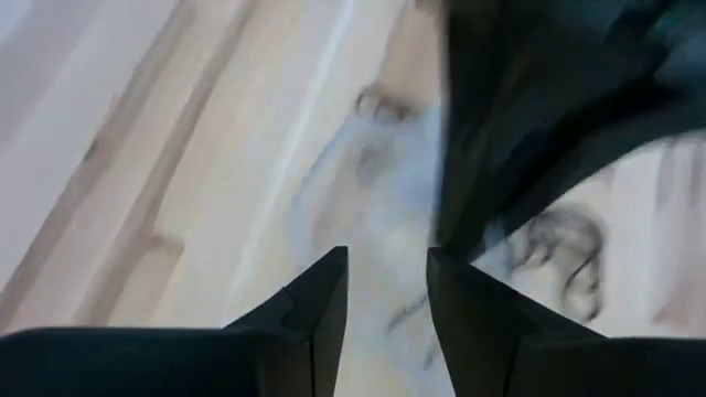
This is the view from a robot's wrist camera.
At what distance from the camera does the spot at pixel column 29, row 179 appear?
Looks like 23.1 cm.
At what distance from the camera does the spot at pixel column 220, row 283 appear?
Looks like 23.5 cm.
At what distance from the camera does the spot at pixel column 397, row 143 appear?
Looks like 28.1 cm.
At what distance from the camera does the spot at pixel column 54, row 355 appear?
Looks like 3.4 cm.
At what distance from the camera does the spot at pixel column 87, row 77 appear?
Looks like 25.3 cm.
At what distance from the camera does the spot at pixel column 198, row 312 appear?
Looks like 22.9 cm.
